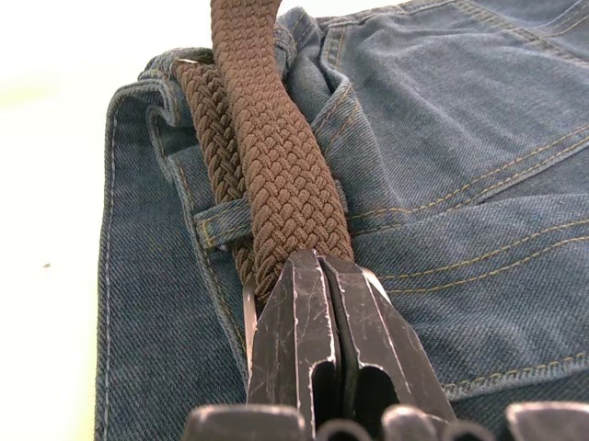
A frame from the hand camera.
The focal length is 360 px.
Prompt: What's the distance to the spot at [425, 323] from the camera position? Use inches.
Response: 4.1in

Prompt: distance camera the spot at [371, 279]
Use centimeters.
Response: 9.4cm

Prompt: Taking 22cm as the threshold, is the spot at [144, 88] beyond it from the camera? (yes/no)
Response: No

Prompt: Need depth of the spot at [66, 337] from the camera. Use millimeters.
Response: 121mm

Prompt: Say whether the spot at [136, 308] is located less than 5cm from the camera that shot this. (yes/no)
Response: No

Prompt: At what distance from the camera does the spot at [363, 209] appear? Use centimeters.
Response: 12.5cm

